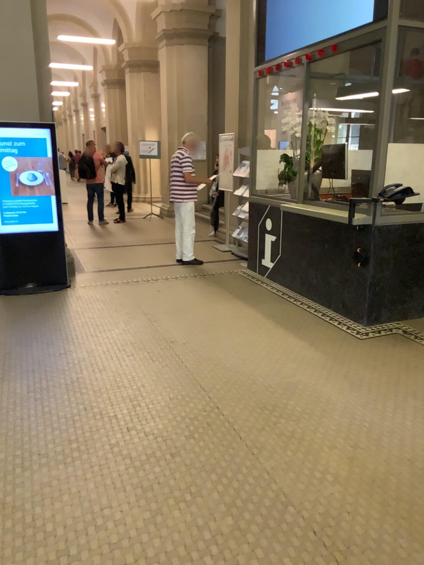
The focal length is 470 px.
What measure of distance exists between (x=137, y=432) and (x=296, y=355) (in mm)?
1497

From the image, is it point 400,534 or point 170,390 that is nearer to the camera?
point 400,534

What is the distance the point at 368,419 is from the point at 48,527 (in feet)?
5.85

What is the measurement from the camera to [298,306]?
4.77 meters

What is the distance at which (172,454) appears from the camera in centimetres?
240

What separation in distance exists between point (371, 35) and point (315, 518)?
367 cm

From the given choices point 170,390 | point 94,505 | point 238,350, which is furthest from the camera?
point 238,350

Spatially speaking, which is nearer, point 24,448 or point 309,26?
point 24,448

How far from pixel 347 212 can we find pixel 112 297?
8.25ft

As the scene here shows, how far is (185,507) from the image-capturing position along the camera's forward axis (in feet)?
6.70

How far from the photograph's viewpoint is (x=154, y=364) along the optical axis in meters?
3.44

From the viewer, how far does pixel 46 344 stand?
3.79 meters

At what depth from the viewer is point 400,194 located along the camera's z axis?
12.6ft

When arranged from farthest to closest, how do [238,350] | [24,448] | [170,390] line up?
[238,350]
[170,390]
[24,448]

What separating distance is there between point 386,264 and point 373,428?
6.25ft

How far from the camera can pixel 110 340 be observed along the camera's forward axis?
3.88 meters

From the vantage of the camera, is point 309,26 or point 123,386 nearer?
point 123,386

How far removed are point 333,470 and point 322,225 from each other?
2.84 m

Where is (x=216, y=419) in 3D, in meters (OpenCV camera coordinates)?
(0.02, 0.81, 2.72)

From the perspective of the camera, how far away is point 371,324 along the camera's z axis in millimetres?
4199

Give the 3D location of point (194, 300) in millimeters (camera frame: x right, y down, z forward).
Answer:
(-195, 203, 4906)

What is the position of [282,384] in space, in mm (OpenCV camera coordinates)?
(470, 695, 3150)

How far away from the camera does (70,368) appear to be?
11.0 ft
